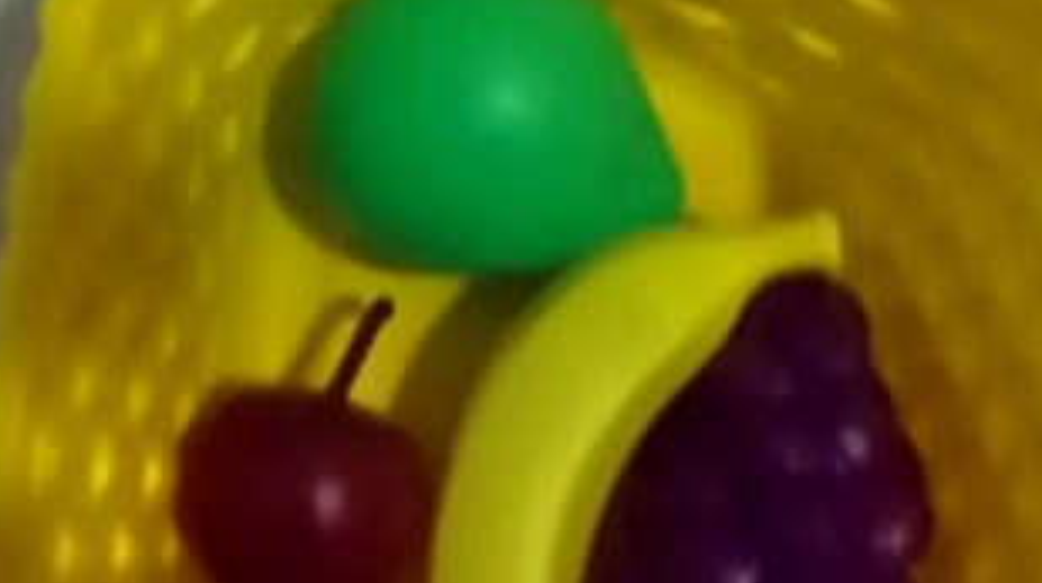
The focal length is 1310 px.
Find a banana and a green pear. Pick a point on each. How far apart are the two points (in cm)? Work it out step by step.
Banana: at (531, 544), depth ≈ 25.7 cm
Green pear: at (477, 116), depth ≈ 25.0 cm
Gap in the image plane ≈ 8.5 cm
Depth gap = 25.7 - 25.0 = 0.7 cm
Straight-line distance = sqrt(gap in the image plane^2 + depth gap^2) = sqrt(8.5^2 + 0.7^2) = 8.5 cm
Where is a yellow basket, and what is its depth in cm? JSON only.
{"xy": [1020, 308], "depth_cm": 24.2}
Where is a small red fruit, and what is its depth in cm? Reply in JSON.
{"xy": [301, 500], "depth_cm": 25.4}
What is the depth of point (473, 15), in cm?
25.0
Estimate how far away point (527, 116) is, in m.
0.251
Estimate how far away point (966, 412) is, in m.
0.256
